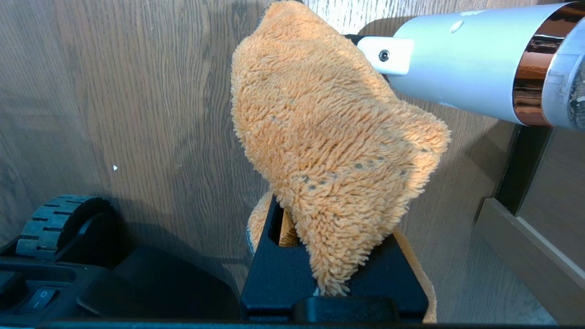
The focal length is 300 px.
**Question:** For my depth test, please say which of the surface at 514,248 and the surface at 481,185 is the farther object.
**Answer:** The surface at 481,185.

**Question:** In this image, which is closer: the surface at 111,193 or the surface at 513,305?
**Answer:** The surface at 111,193.

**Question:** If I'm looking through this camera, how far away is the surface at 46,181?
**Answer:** 46.7 cm.

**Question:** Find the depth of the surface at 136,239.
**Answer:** 50.8 cm.

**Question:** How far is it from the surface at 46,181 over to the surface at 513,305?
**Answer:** 85.6 cm.

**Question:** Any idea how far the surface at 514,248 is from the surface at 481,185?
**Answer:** 10.0 cm.

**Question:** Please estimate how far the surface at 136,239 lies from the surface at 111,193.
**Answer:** 9.3 cm.

